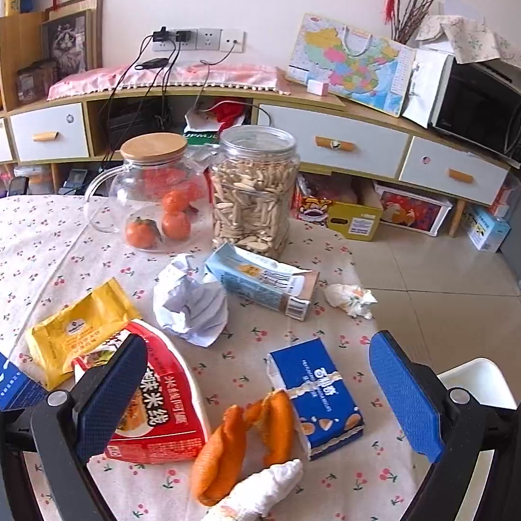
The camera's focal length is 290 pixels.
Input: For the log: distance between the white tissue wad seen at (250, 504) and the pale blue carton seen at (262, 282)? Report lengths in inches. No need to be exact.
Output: They're about 8 in apart.
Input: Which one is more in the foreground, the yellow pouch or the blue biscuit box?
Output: Looks like the blue biscuit box.
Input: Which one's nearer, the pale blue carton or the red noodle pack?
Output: Pretty sure it's the red noodle pack.
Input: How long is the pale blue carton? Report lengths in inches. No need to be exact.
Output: Best guess, 5 in.
